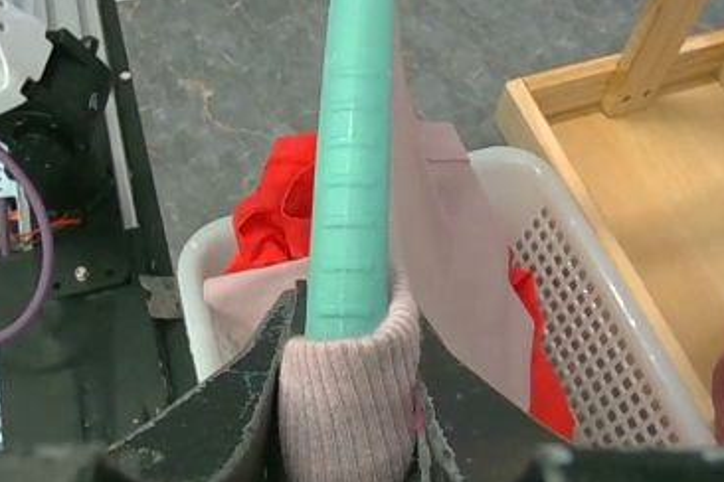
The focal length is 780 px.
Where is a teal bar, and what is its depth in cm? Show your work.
Pixel: (355, 111)
Edge pixels: (327, 34), (393, 37)
Apparent span = sqrt((393 - 327)**2 + (37 - 34)**2) = 66 px
Real span ~ 1.0 cm
Depth = focal length * real span / apparent span = 780 * 1.0 / 66 = 11.8 cm
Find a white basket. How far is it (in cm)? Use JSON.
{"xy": [628, 394], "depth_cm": 48.3}
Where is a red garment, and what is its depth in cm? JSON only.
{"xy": [271, 220], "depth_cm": 46.8}
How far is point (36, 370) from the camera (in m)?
0.552
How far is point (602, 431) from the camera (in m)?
0.506
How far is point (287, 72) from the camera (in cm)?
72.0
